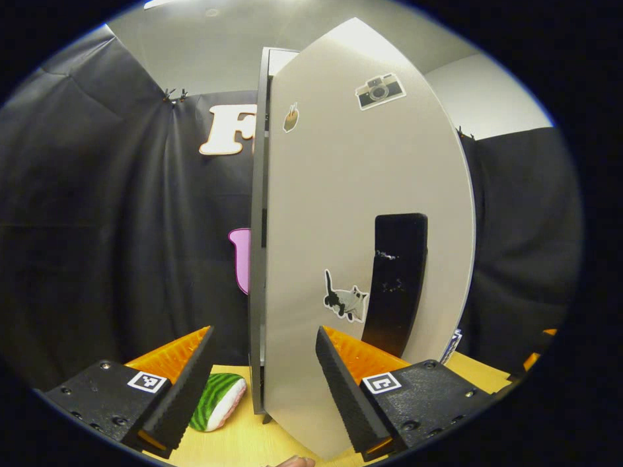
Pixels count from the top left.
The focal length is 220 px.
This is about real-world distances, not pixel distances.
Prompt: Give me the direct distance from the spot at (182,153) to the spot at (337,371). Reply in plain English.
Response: Looks like 92.7 cm.

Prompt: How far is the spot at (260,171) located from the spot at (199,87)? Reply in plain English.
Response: Around 103.9 cm.

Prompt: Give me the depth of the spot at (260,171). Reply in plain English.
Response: 26.8 cm from the camera.

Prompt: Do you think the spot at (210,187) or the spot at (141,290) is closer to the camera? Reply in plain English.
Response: Looks like the spot at (141,290).

